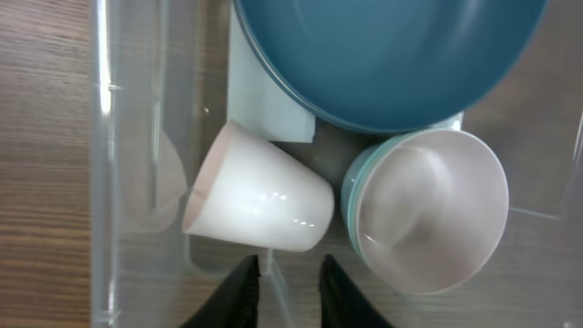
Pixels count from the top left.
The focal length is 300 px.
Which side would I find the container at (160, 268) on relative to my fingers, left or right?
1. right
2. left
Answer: 2. left
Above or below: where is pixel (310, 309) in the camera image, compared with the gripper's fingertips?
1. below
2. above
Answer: 1. below
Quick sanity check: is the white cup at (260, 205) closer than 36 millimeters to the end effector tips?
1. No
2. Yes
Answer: 1. No
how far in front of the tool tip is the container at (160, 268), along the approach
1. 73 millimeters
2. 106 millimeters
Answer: 2. 106 millimeters
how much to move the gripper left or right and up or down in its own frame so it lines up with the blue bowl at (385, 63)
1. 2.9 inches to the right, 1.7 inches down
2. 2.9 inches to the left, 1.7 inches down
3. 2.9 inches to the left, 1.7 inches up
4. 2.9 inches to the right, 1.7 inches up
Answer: 4. 2.9 inches to the right, 1.7 inches up
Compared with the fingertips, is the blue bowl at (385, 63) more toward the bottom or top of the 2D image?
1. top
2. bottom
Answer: 1. top
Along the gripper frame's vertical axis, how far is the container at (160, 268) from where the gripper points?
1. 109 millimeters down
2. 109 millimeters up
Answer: 1. 109 millimeters down
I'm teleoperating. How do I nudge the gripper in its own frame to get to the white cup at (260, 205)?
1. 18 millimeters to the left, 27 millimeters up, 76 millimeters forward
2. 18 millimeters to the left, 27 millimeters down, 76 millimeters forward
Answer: 2. 18 millimeters to the left, 27 millimeters down, 76 millimeters forward
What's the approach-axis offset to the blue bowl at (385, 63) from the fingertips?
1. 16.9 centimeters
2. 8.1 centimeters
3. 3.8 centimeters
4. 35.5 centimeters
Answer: 1. 16.9 centimeters
